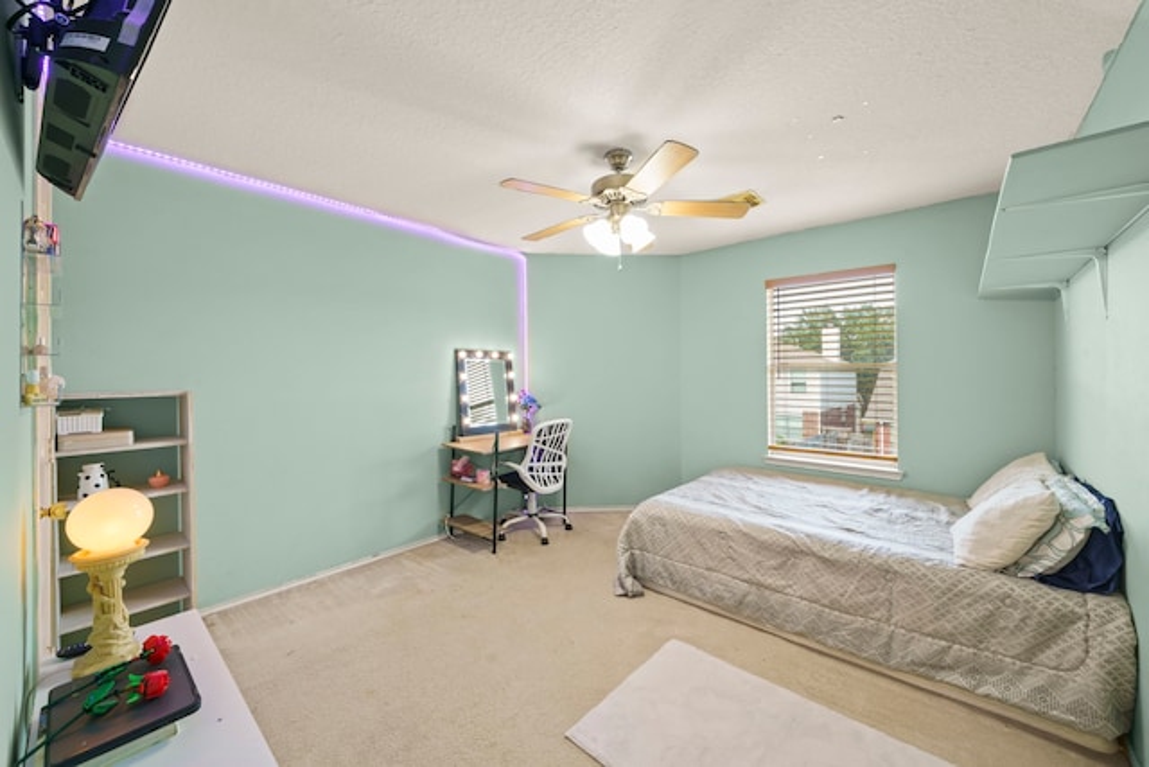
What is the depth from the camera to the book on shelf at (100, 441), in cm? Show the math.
Opposite edges: (56, 443), (134, 437)
Actual size across the view ~ 34.5 cm
Size in pixels = sqrt((134 - 56)**2 + (443 - 437)**2) = 78 px
Focal length ~ 480 px
Distance = focal length * actual size / size in pixels = 480 * 34.5 / 78 = 212.3 cm
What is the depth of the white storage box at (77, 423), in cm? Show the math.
Opposite edges: (56, 423), (103, 420)
Actual size across the view ~ 20.8 cm
Size in pixels = sqrt((103 - 56)**2 + (423 - 420)**2) = 47 px
Distance = focal length * actual size / size in pixels = 480 * 20.8 / 47 = 212.4 cm
